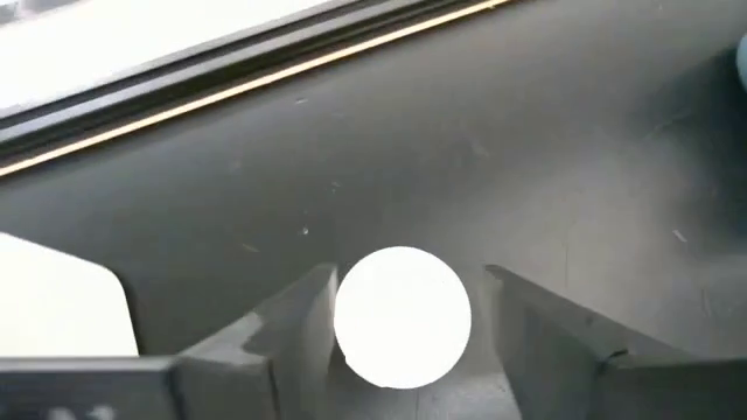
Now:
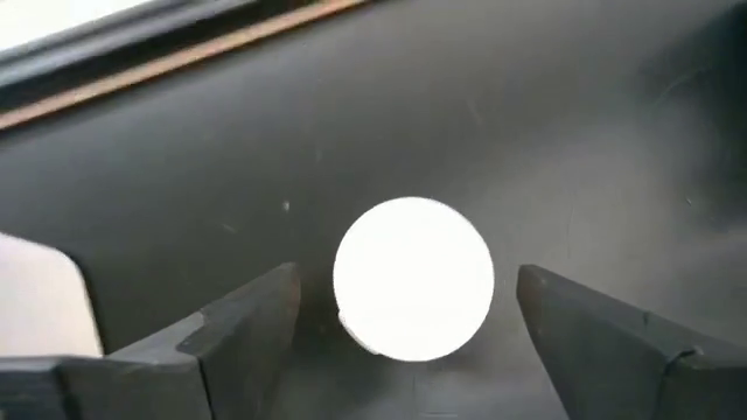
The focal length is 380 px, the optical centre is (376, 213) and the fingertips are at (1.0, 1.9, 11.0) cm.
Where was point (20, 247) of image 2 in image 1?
[73, 263]
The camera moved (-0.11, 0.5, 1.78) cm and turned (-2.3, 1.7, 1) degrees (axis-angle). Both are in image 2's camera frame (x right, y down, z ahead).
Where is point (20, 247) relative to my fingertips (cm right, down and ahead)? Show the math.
Same point in image 1: (73, 263)
Lens distortion: small
Corrected for the turn = (73, 263) rotated by (2.3, -1.7, -1) degrees = (56, 254)
Parallax in x = 56 - 20 = 36 px
Pixels from centre = 56 - 376 = -320 px
Depth = (focal length × move right - pixels from centre × move ahead) / parallax = (380 × (-0.11) - (-320) × 1.78) / 36 = (-41.8 - (-569.6)) / 36 = 527.8 / 36 = 14.7 cm
Right of the camera ≈ -14.0 cm
Down from the camera ≈ 1.3 cm
From the fingertips = (right, down, depth) - fingertips = (-14.0, 1.3, 14.7) - (1.0, 1.9, 11.0) = (-15.0, -0.6, 3.7) cm
Between the fingers? no
